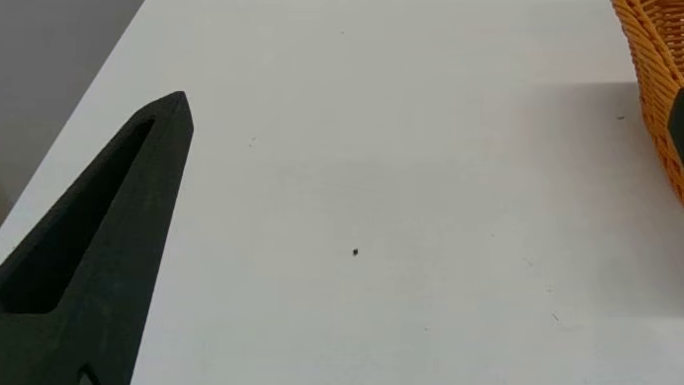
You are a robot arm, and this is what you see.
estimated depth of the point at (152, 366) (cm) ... 33.1
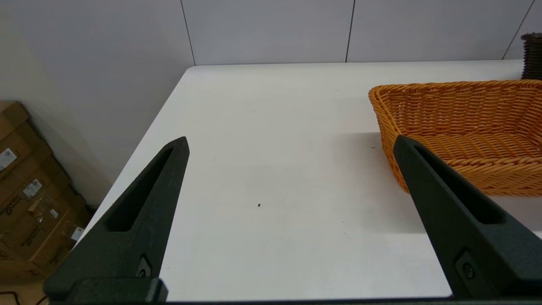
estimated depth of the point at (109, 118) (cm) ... 81.0
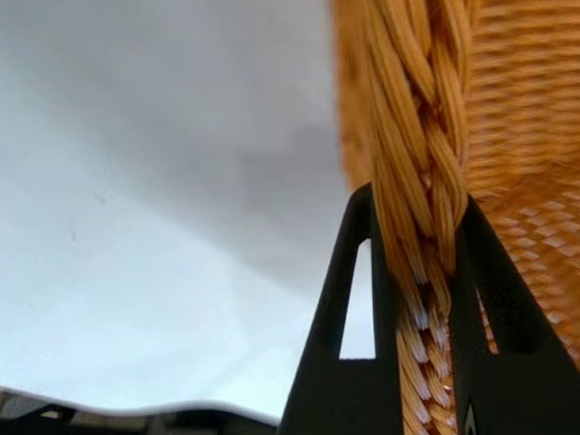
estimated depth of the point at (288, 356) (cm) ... 28.5
